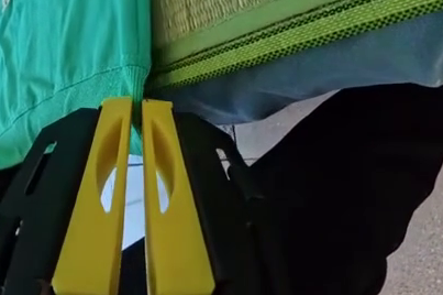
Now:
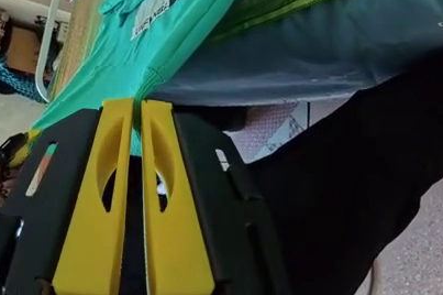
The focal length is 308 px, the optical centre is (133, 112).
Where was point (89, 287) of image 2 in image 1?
on the gripper
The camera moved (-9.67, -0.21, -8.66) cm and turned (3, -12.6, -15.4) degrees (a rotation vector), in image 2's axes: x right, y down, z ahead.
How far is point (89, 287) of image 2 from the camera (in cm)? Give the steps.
Match in image 1: it moves with the camera, so can't triangulate
Depth by eye ≈ 6.0 cm
